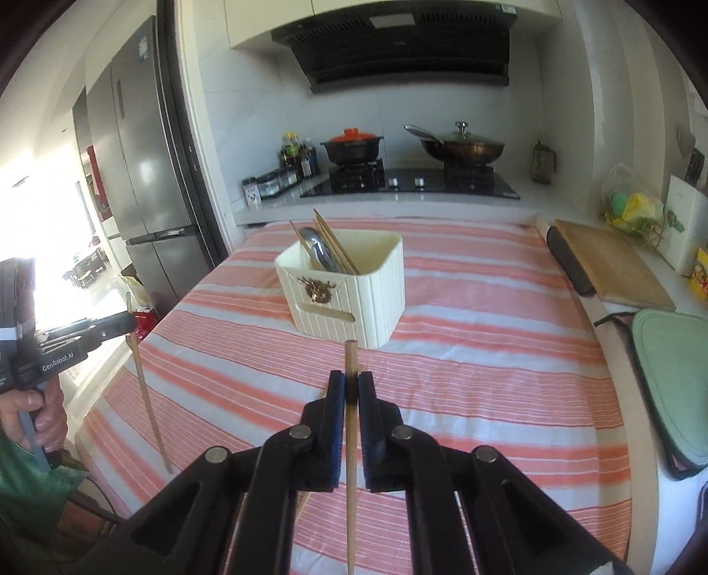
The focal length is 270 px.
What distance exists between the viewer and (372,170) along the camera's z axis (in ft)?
3.141

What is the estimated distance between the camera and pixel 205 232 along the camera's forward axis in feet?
3.045

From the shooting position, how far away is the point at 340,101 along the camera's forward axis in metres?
1.034

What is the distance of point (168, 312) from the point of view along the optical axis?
1.489 metres

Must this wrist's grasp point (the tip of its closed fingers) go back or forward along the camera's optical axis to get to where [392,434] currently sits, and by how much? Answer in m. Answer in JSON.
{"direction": "back", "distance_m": 0.053}

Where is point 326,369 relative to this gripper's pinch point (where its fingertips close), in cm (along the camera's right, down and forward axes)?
(-3.2, 5.2, 23.6)

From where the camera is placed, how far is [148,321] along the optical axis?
148.1 centimetres

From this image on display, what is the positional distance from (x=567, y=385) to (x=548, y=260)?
351 millimetres

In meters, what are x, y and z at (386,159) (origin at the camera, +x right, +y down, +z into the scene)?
(0.179, -0.706, 1.166)

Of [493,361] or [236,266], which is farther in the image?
[236,266]

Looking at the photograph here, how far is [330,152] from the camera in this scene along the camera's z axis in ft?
3.069

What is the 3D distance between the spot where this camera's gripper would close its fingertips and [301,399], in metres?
0.227

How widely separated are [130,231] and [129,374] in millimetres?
1235

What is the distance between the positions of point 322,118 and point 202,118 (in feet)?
2.111

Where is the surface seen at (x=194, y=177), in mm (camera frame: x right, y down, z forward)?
(-552, -458, 776)

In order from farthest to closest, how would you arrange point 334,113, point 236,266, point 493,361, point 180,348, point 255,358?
point 334,113
point 236,266
point 180,348
point 255,358
point 493,361

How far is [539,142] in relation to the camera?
0.773m

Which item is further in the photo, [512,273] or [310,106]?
[310,106]

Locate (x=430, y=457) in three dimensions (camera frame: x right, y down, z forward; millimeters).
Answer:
(23, 42, 65)

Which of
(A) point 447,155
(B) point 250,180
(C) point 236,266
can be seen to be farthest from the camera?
(B) point 250,180

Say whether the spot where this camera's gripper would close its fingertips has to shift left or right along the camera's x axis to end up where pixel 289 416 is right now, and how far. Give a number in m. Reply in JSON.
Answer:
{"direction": "left", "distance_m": 0.075}

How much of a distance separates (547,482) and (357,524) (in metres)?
0.203

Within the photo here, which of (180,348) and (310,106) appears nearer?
(180,348)

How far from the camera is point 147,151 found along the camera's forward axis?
766mm

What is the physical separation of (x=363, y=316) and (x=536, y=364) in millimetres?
253

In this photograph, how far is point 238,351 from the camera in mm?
416

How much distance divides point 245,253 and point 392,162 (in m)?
0.864
